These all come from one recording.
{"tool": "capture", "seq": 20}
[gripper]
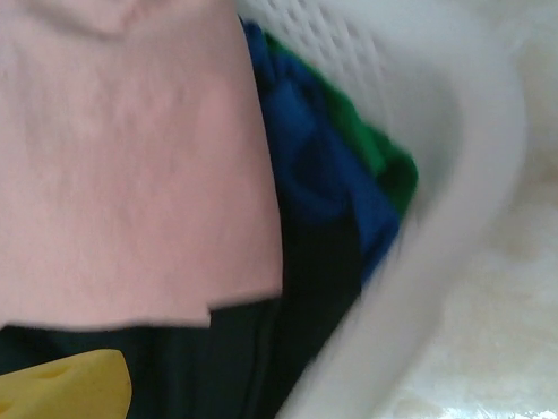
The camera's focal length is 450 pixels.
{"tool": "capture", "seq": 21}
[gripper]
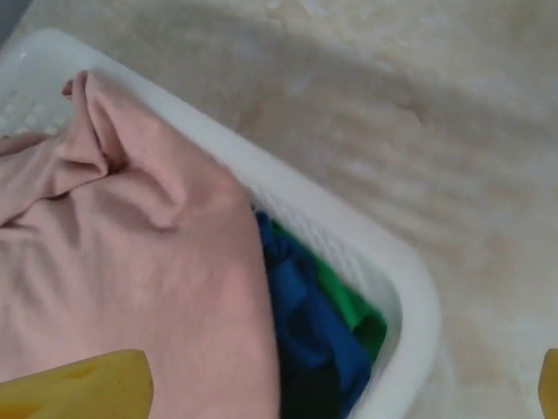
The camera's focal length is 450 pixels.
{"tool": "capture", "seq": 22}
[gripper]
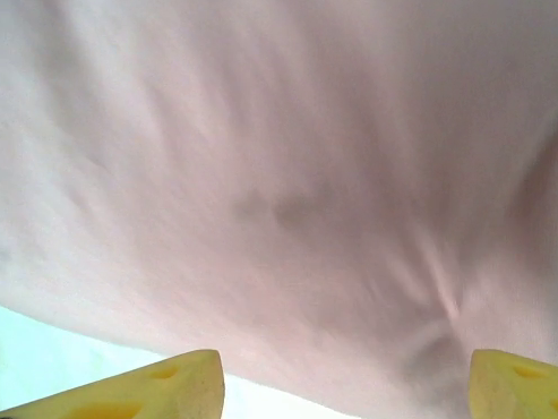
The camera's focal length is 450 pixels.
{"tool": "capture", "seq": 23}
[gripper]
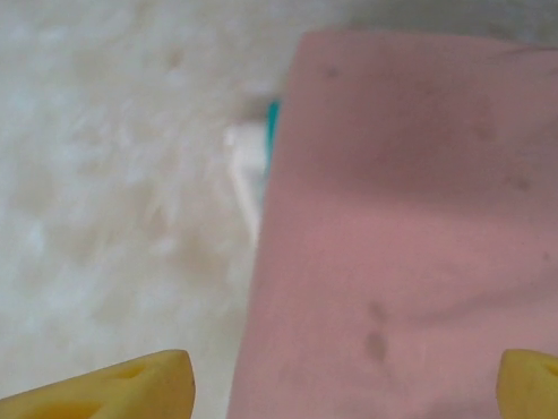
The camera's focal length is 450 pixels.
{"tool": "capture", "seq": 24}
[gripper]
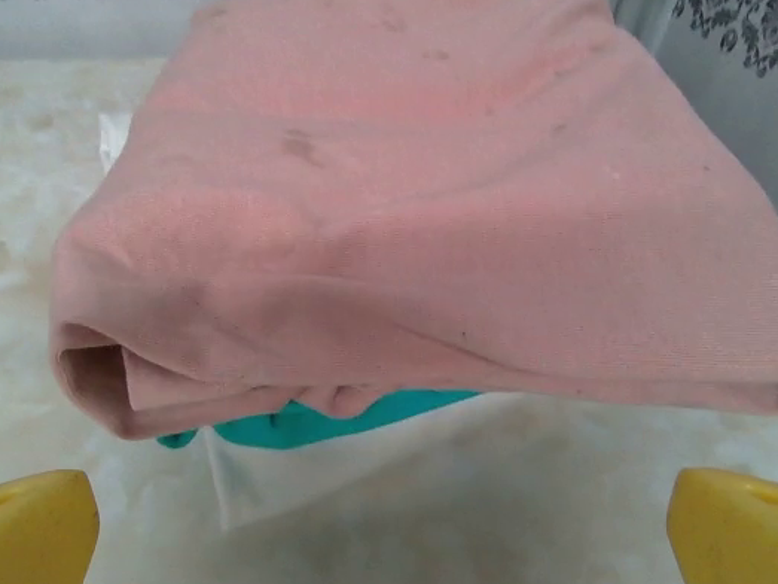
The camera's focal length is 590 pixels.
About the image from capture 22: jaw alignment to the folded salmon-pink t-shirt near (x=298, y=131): left: 18 millimeters, up: 22 millimeters
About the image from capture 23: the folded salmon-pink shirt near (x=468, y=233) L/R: right
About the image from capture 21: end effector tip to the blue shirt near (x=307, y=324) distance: 137 millimeters
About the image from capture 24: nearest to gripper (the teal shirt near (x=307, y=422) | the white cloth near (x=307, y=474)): the teal shirt
